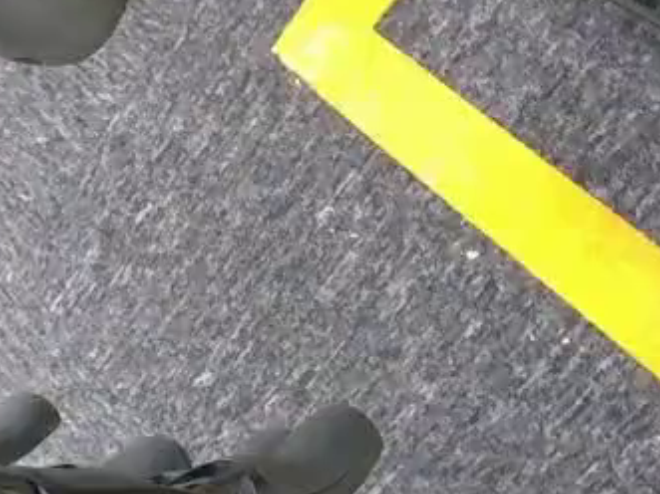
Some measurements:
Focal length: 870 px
1. Compare the depth of point (449, 224) and point (128, 343); which is closer to the camera?
point (449, 224)
2. Compare the depth of point (220, 46) and point (567, 493); which is closer to the camera?
point (567, 493)
3. Compare the depth of point (531, 287) and point (180, 78); which is closer to the camera?
point (531, 287)
4. Point (130, 273) is how far from the camera in mm?
roughly 773 millimeters
5. need distance point (220, 46) to point (531, 287)
Use mm.
roughly 312 millimeters
